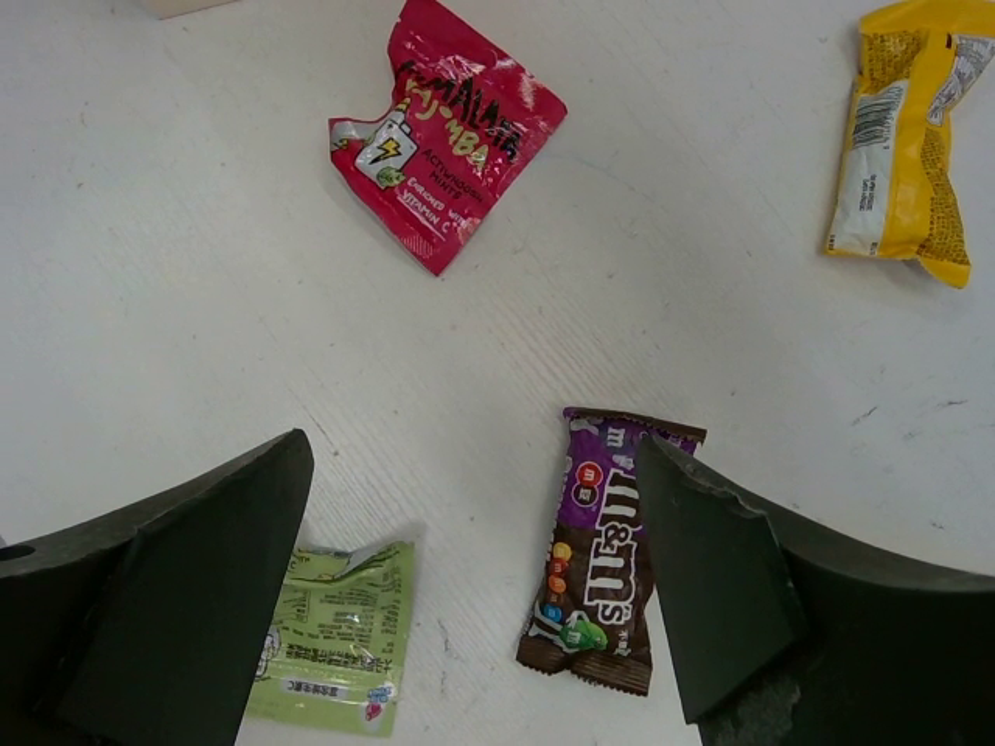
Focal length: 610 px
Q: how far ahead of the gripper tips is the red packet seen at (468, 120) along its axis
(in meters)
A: 0.197
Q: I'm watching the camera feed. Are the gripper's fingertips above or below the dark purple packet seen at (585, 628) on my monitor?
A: above
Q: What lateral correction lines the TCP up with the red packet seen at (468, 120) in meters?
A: left 0.009
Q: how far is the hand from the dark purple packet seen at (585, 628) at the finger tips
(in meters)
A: 0.160
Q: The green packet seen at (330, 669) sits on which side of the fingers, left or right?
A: left
